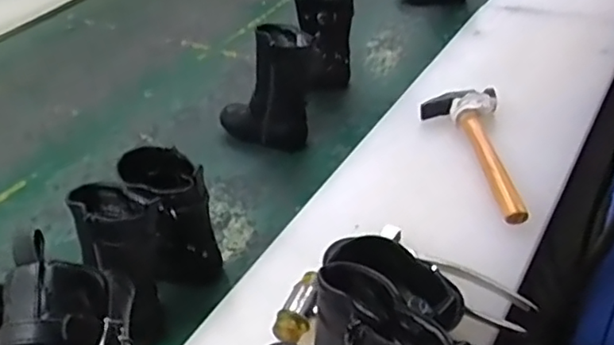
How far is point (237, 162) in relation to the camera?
872mm

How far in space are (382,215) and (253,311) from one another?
0.17m

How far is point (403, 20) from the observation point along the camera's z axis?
1217 millimetres

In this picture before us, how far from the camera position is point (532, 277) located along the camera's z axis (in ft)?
2.17

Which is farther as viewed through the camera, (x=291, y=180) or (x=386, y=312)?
(x=291, y=180)

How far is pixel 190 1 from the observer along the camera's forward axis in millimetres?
1389

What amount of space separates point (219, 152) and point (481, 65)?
0.45m

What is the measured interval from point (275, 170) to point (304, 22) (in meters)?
0.25

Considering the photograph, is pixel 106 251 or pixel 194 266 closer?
pixel 106 251

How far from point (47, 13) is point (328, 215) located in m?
0.98

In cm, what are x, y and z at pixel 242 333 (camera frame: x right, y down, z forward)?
(-6.1, 15.2, 57.3)

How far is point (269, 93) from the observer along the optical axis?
83.6 cm

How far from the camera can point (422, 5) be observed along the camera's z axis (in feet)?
4.05

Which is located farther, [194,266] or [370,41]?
[370,41]

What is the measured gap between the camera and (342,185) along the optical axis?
0.71 meters

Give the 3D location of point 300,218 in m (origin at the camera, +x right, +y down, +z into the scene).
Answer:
(-0.007, 0.053, 0.700)

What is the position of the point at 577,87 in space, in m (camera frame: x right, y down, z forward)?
(0.383, -0.120, 0.867)

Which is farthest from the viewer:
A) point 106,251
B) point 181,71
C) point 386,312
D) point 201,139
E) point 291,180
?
point 181,71

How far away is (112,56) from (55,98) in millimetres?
158

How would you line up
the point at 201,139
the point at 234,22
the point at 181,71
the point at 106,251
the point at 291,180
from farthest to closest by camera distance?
the point at 234,22
the point at 181,71
the point at 201,139
the point at 291,180
the point at 106,251

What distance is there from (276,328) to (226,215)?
25.8cm

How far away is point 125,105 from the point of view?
39.79 inches

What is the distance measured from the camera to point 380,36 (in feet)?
3.90
